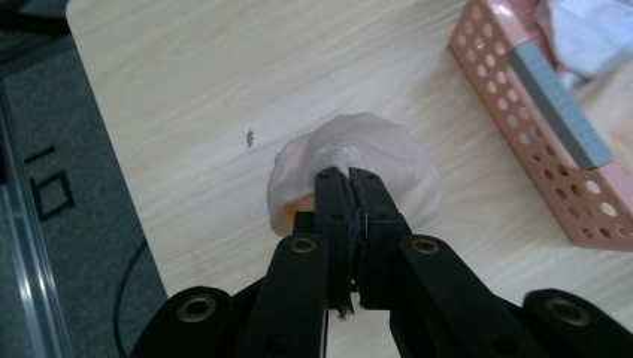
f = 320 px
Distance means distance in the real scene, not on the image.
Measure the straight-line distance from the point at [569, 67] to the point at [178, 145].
310 mm

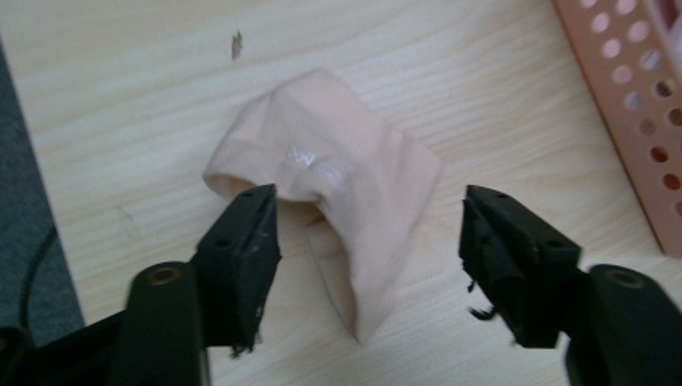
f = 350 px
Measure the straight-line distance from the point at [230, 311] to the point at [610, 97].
222 mm

